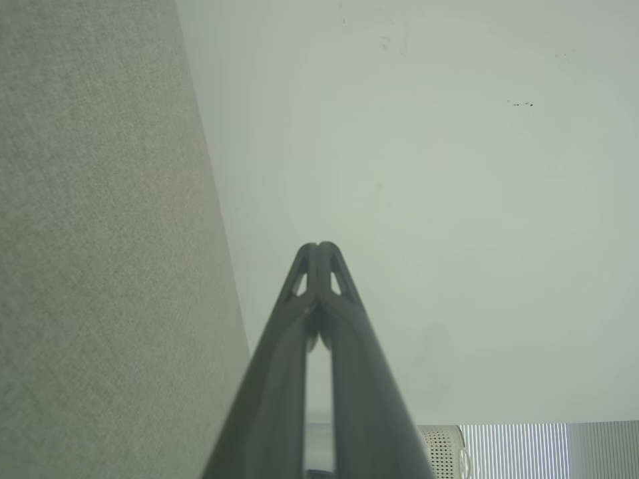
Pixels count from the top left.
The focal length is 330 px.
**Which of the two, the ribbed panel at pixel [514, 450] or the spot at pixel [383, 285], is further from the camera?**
the ribbed panel at pixel [514, 450]

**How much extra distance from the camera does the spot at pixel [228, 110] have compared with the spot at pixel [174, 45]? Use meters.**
0.293 m

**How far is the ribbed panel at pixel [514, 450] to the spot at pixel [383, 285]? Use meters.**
0.693 m

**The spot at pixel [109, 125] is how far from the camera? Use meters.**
0.194 m

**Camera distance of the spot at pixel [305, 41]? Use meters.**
0.503 m

